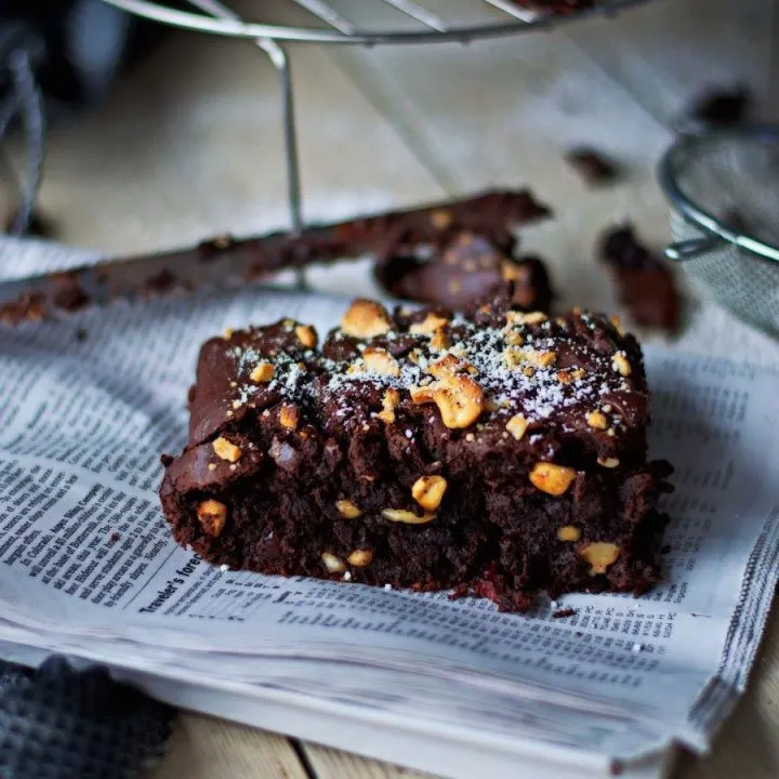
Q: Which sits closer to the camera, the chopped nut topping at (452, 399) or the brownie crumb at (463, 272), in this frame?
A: the chopped nut topping
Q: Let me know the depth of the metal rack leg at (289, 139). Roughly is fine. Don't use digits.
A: three hundred forty-eight millimetres
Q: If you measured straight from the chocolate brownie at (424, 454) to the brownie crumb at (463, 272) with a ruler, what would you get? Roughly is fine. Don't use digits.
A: eighty-three millimetres
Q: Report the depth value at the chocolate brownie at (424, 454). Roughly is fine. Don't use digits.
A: two hundred seventy-one millimetres
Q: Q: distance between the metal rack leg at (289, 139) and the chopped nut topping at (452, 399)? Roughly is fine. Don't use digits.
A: one hundred two millimetres
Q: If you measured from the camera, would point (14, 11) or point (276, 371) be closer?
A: point (276, 371)
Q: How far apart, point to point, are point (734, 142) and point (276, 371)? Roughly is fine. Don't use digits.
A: one hundred seventy-five millimetres
